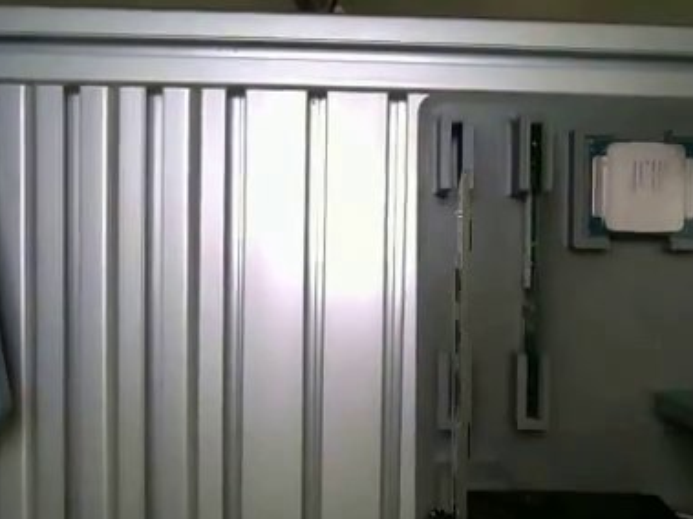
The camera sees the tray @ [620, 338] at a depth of 33.9 centimetres.
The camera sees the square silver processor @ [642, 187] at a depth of 32.9 centimetres.
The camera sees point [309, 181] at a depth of 36.1 centimetres.
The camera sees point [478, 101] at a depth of 35.1 centimetres.
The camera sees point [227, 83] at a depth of 36.1 centimetres.
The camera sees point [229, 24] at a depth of 36.2 centimetres.
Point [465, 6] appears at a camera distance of 120.9 centimetres.
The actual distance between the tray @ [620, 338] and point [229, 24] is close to 24.2 centimetres.
